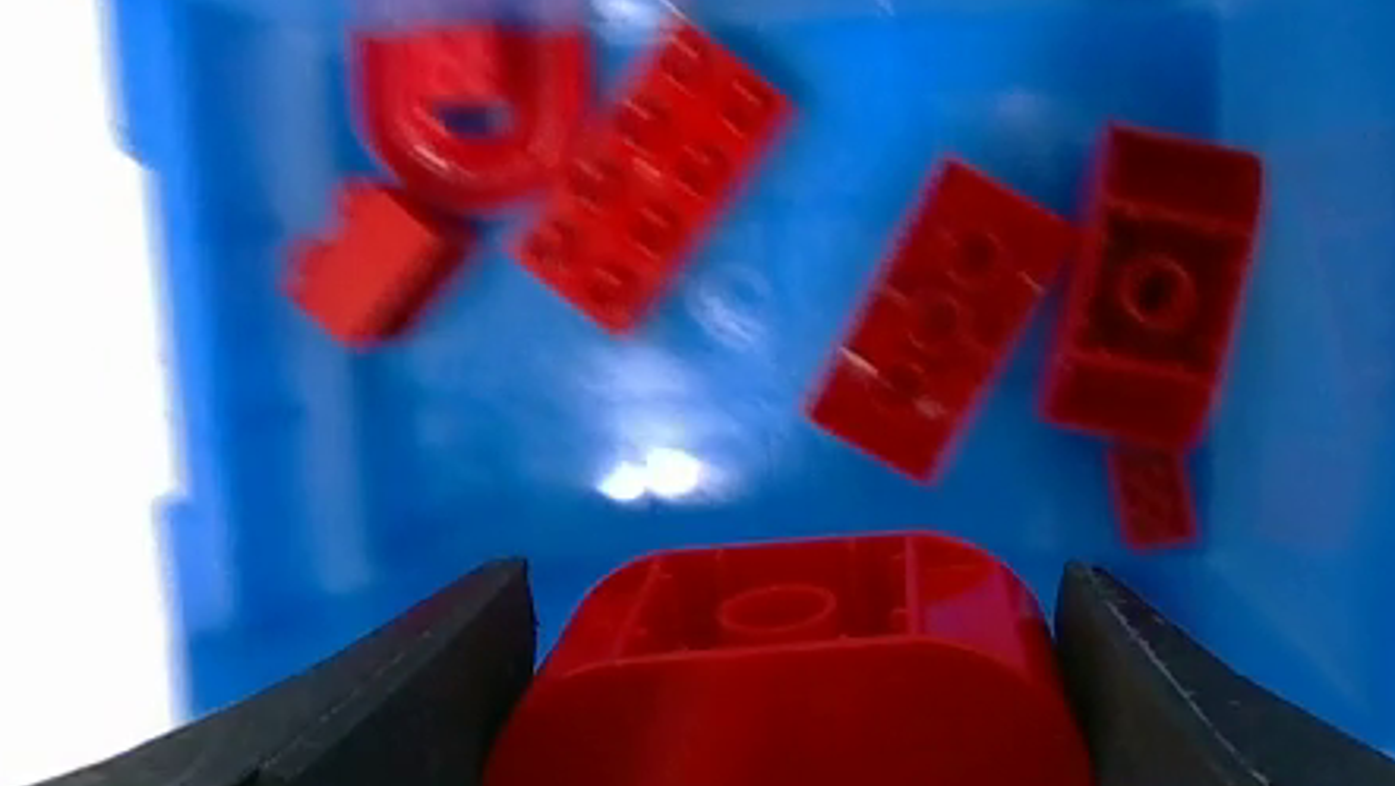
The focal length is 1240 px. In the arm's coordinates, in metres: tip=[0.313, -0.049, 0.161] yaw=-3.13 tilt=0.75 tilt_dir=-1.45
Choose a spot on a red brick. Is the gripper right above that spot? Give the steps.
Red brick: pixel (781, 696)
Where the gripper would land: (790, 598)
Error right in the picture ≈ 0.004 m
Error up in the picture ≈ -0.001 m
Picture right, in the arm's axes = (cos(yaw), sin(yaw)) = (cos(-3.13), sin(-3.13)) = (-1.000, -0.012)
Picture up, in the arm's axes = (-sin(yaw), cos(yaw)) = (0.012, -1.000)
Move = error right · picture right + error up · picture up = 0.004 · (-1.000, -0.012) + (-0.001) · (0.012, -1.000) = (-0.004, 0.001) m
Target = tip + move = (0.313, -0.049) + (-0.004, 0.001) = (0.309, -0.048) m
Distance to move = √((-0.004)² + 0.001²) = 0.004 m
Lined up (within 0.02 m)? 0.004 < 0.02, so yes
